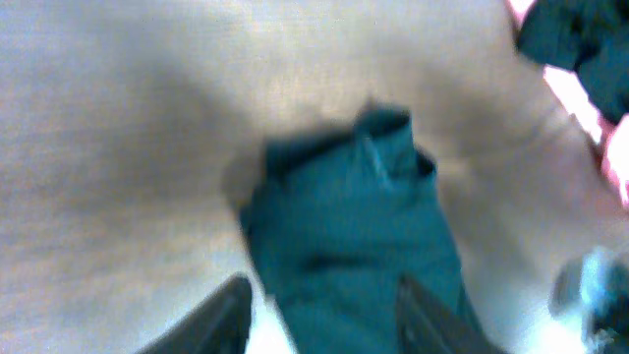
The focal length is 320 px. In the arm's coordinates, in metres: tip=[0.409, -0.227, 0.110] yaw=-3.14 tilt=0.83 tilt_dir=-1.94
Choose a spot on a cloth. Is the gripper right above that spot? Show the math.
Cloth: at (346, 229)
Spot straight below the gripper: (244, 282)
Error right in the image ≈ 0.058 m
Error up in the image ≈ 0.034 m
Image right, in the arm's axes = (cos(yaw), sin(yaw)) = (cos(-3.14), sin(-3.14)) = (-1.000, -0.002)
Image up, in the arm's axes = (-sin(yaw), cos(yaw)) = (0.002, -1.000)
Move = error right × image right + error up × image up = 0.058 × (-1.000, -0.002) + 0.034 × (0.002, -1.000) = (-0.058, -0.034) m
Target = tip + move = (0.409, -0.227) + (-0.058, -0.034) = (0.351, -0.261) m
Length of the move = √((-0.058)² + (-0.034)²) = 0.067 m
Lined up (within 0.02 m)? 0.067 ≥ 0.02, so no
